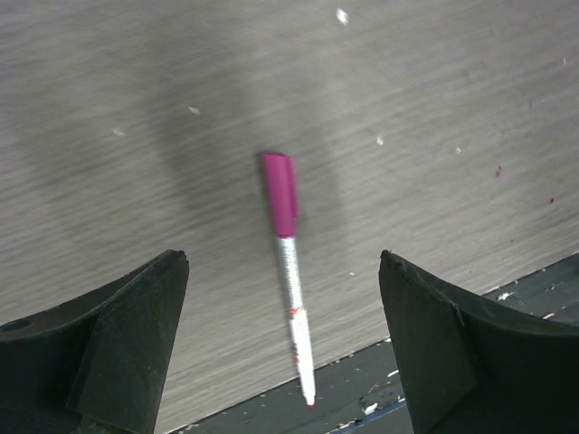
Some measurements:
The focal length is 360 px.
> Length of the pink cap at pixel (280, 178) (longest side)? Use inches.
1.7 inches
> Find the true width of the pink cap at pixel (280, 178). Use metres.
0.014 metres
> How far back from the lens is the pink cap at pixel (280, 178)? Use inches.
6.8 inches
